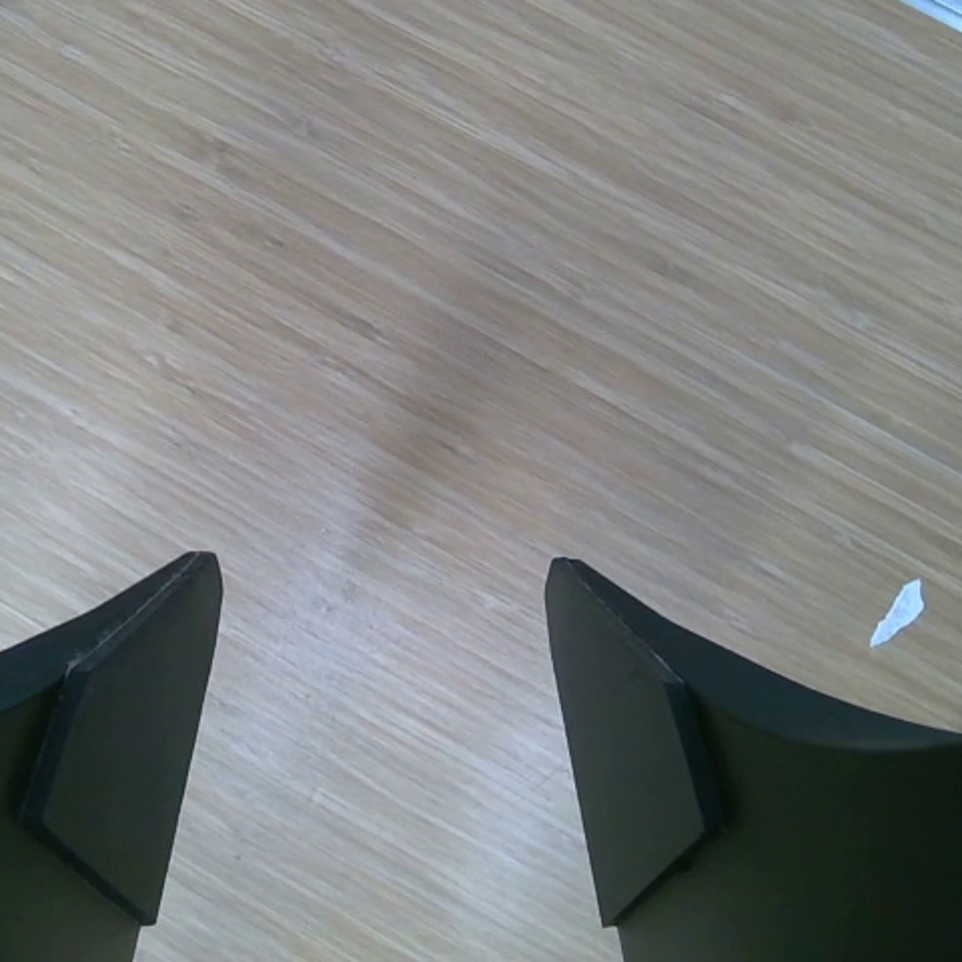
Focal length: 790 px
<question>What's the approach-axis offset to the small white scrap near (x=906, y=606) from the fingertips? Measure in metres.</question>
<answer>~0.068 metres</answer>
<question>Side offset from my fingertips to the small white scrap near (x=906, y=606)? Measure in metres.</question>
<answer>Right: 0.193 metres</answer>
